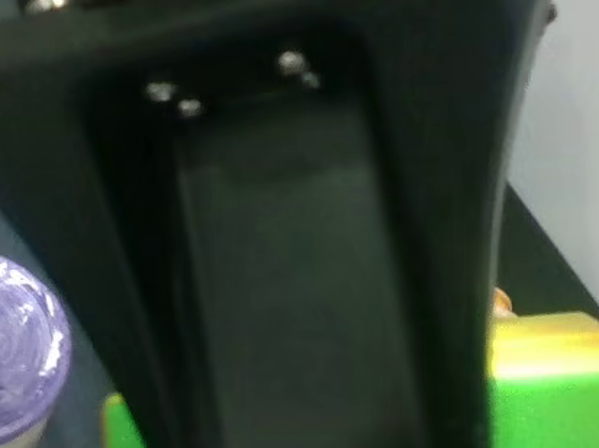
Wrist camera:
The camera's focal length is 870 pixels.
Q1. distance camera pixel <215, 292>
Answer in m.
A1. About 0.110 metres

Q2. Estimate the distance that separates pixel <232, 200> and pixel <21, 134>. Answer in m.
A2. About 0.026 metres

Q3. how far is pixel <25, 342> from pixel <228, 310> in real life
Answer in m.
A3. About 0.170 metres

Q4. Which one is more distant from the lens: pixel <10, 403> or pixel <10, 99>?
A4. Pixel <10, 403>

Q5. Which one is deeper in the image, pixel <25, 342> or pixel <21, 134>?
A5. Pixel <25, 342>

Q6. depth of pixel <228, 310>
Answer in m.
A6. About 0.110 metres

